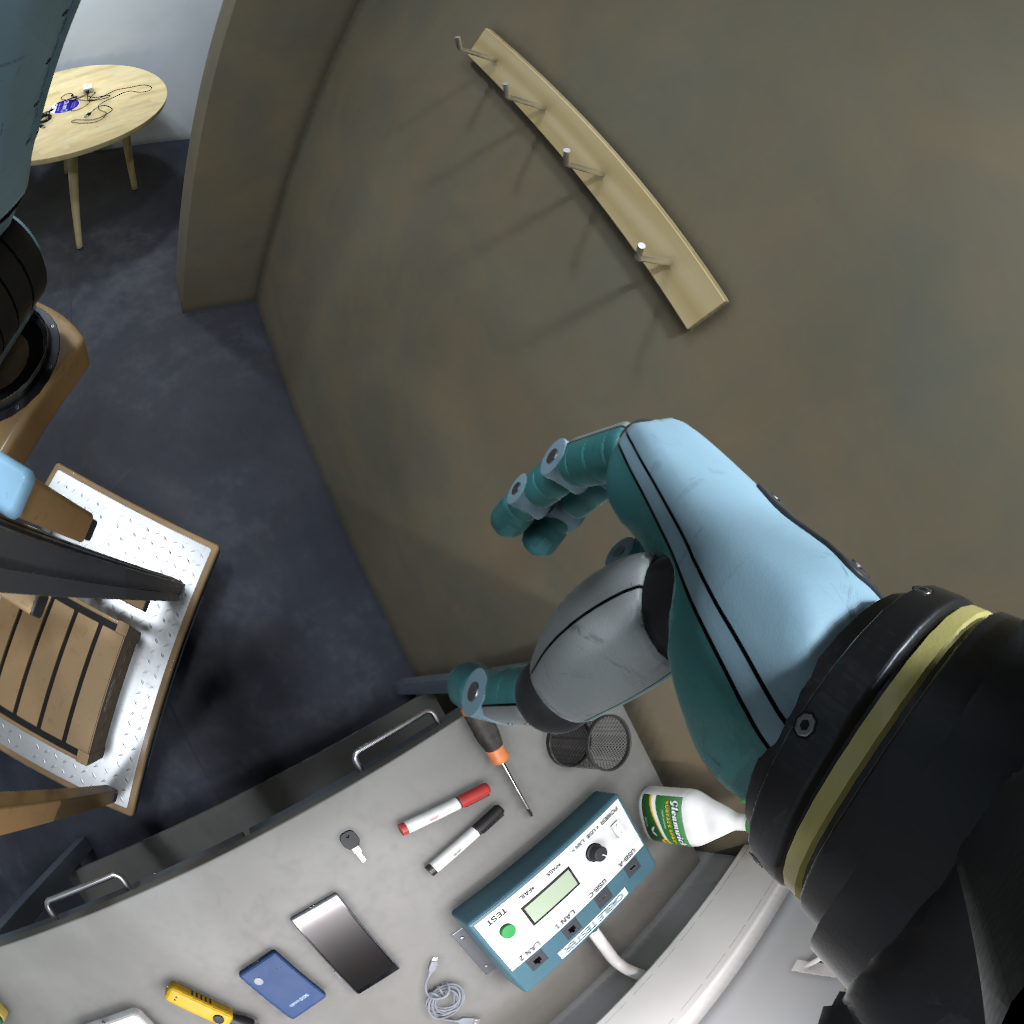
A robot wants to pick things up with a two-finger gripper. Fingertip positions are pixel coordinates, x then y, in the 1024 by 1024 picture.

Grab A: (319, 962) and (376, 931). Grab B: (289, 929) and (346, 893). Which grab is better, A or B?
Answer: A

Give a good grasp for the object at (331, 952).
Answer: [[318, 962], [374, 928]]

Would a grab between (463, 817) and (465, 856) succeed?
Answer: Yes

